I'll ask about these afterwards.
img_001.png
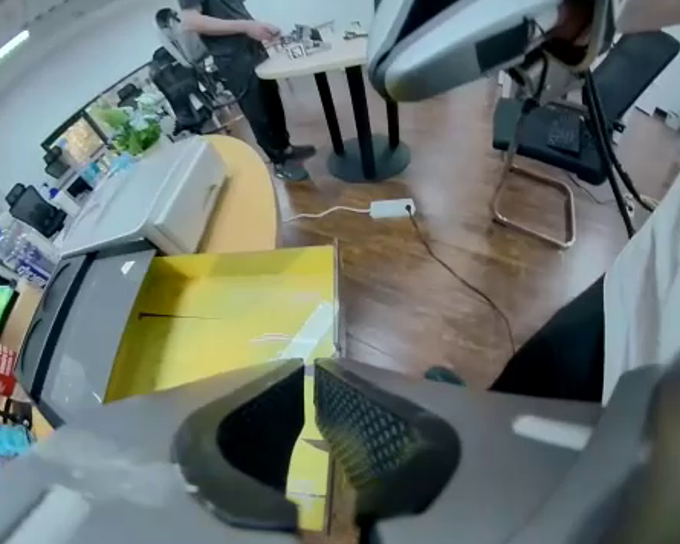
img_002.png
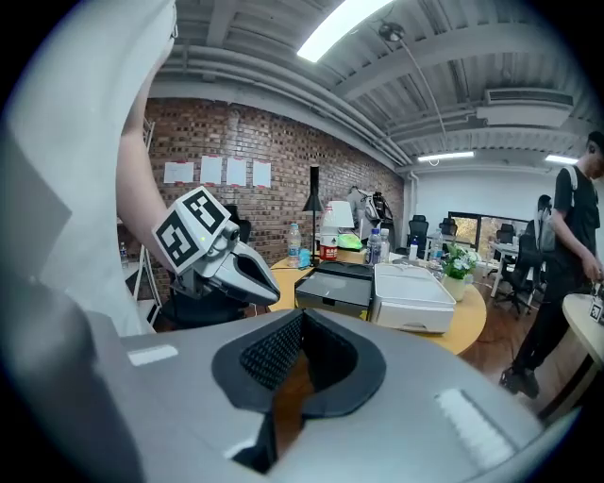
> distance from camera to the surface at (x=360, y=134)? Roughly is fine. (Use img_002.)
208 cm
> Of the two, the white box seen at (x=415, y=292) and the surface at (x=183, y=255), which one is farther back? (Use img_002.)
the white box seen at (x=415, y=292)
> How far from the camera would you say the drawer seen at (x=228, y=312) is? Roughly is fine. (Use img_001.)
21 cm
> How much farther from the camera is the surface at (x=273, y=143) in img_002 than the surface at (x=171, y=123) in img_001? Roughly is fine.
122 cm
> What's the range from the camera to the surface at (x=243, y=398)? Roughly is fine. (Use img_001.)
7 cm
